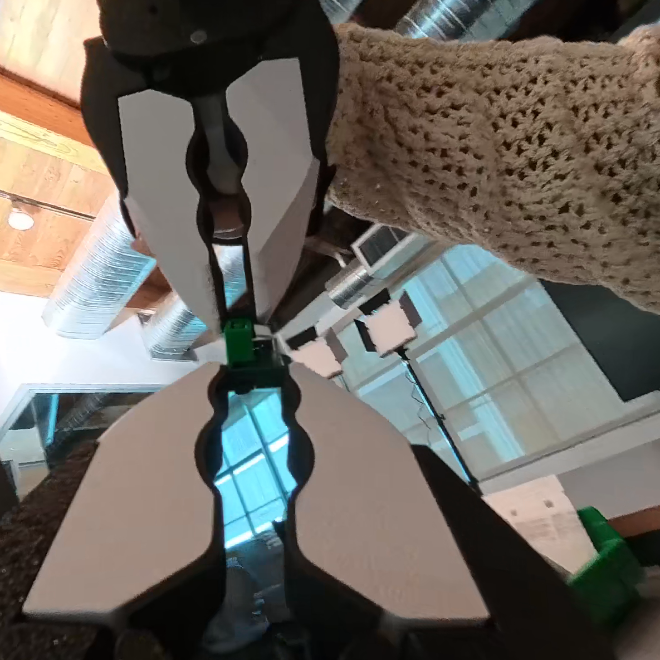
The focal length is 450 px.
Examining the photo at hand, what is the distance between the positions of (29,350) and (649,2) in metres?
4.37

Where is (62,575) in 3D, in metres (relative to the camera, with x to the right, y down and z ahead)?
(-0.040, 0.037, 0.056)

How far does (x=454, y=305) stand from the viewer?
181.64 inches

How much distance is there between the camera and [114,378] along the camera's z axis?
3.10 m

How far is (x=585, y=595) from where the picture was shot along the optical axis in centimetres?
56.5

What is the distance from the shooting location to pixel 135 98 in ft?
0.54

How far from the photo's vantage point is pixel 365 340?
2421mm

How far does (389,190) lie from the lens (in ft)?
0.93

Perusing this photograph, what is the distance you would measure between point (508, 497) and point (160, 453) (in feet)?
2.69

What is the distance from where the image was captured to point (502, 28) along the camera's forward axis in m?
2.60

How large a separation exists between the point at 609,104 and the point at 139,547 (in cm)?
27.0

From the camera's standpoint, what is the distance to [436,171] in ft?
0.88

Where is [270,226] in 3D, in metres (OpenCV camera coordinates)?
(-0.020, -0.031, 0.145)

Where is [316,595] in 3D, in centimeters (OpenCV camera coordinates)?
(-0.2, 4.2, 6.5)

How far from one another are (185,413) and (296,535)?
0.136ft

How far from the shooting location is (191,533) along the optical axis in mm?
67
